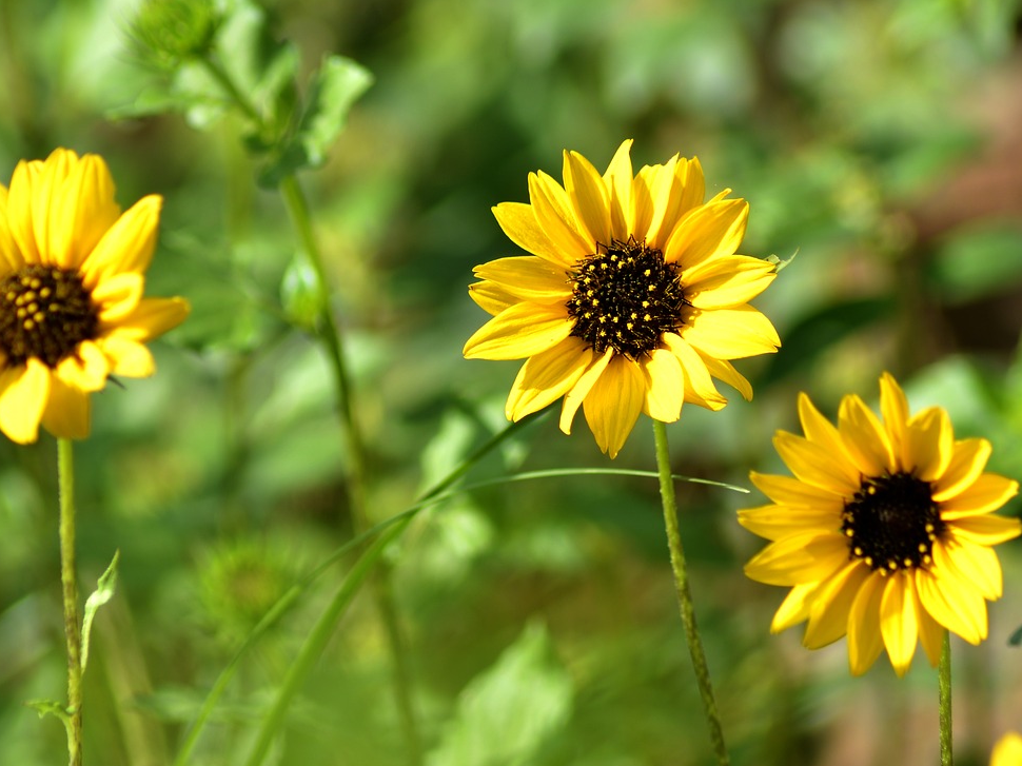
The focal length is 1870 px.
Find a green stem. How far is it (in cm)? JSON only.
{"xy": [946, 712], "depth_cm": 35.7}
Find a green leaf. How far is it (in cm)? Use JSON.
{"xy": [503, 735], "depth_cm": 49.6}
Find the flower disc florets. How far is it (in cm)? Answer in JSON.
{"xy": [626, 298], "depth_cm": 37.8}
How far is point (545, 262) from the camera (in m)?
0.38
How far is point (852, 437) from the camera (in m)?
0.37
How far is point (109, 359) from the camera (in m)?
0.38
